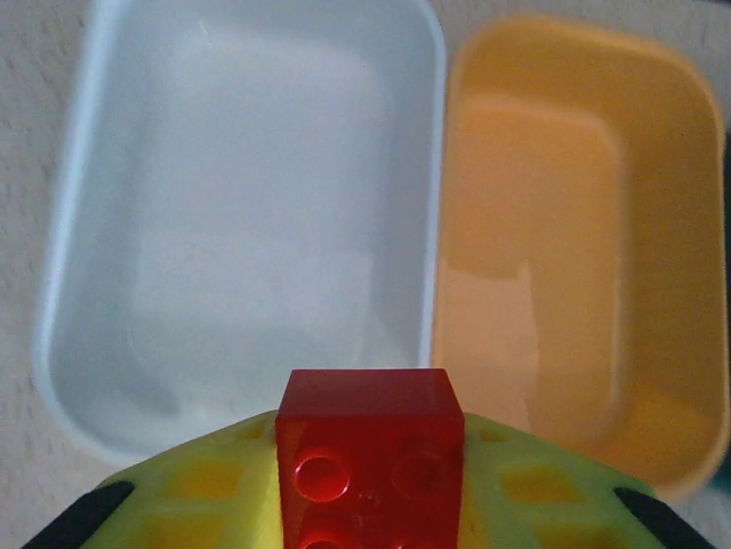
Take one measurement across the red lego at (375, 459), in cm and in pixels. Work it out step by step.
Real size ≈ 2.9 cm
Edges: (278, 459), (462, 459)
Apparent size = 462 - 278 = 184 px
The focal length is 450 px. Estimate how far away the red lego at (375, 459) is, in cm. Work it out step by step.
Depth = focal length × real size / apparent size = 450 × 2.9 / 184 = 7.1 cm
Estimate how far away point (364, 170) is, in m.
0.272
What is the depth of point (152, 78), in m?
0.238
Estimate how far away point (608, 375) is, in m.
0.283
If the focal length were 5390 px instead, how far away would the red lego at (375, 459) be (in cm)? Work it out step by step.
Depth = focal length × real size / apparent size = 5390 × 2.9 / 184 = 85.0 cm
